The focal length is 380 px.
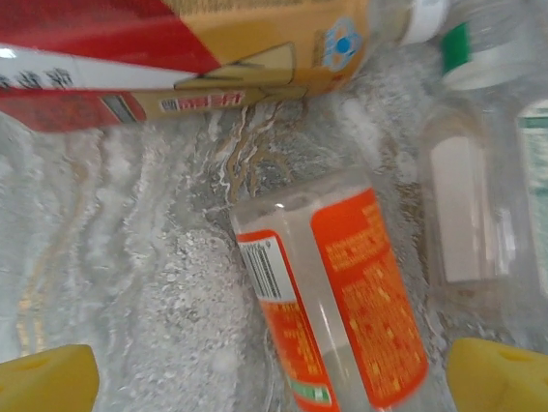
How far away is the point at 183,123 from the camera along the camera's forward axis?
18.5cm

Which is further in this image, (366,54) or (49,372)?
(366,54)

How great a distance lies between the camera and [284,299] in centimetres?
13.4

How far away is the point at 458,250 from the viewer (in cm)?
20.3

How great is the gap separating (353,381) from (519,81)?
15.6 cm

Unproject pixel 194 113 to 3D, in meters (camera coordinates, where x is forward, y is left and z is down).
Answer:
(0.187, 0.039, -0.045)

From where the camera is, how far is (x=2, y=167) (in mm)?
170

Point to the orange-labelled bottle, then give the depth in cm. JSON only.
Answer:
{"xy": [343, 304], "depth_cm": 12.8}

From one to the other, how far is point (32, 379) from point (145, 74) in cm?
9.8

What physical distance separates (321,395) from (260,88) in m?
0.119

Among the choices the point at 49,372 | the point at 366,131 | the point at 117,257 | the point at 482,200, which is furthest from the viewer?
the point at 366,131

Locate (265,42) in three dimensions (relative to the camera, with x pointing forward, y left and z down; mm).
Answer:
(134, 3, -58)

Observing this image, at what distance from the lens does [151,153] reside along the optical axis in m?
0.182

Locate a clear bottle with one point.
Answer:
(499, 196)

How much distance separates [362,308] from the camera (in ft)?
0.423

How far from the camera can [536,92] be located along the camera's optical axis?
161 millimetres

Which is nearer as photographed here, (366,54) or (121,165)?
(366,54)

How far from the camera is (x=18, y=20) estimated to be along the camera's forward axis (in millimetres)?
115

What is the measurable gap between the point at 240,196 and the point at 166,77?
0.232 ft
